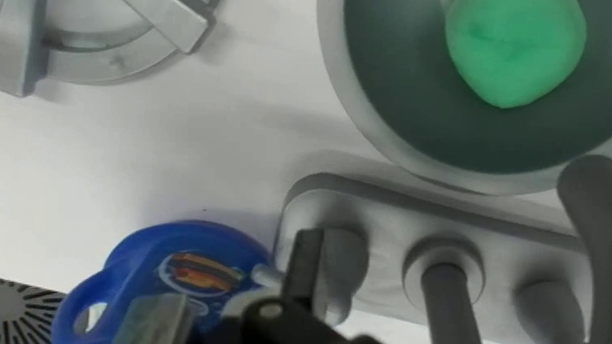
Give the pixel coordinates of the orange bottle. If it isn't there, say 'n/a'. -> n/a
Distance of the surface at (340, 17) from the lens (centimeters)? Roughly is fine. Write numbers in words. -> Twenty-five centimetres.
